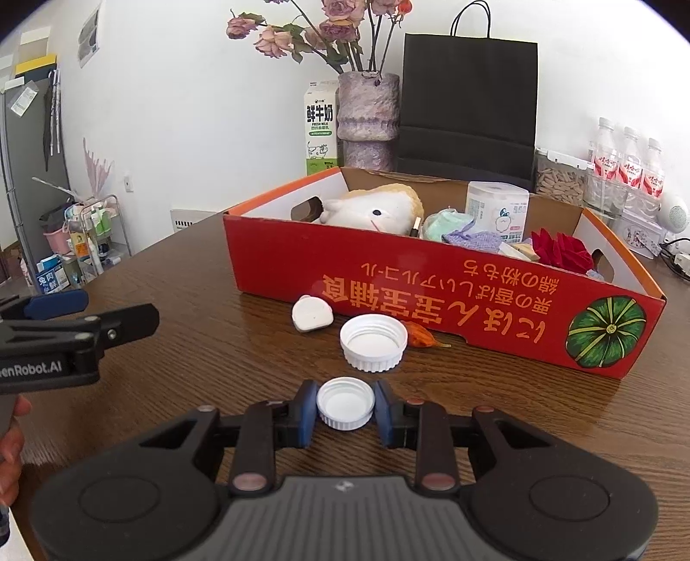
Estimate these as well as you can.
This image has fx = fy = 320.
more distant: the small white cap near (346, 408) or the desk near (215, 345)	the desk
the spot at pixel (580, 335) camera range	16.4 centimeters
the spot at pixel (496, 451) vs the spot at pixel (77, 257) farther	the spot at pixel (77, 257)
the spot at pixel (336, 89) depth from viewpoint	56.2 centimeters
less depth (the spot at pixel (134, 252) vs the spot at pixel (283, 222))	the spot at pixel (283, 222)
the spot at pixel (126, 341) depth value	13.5 centimeters
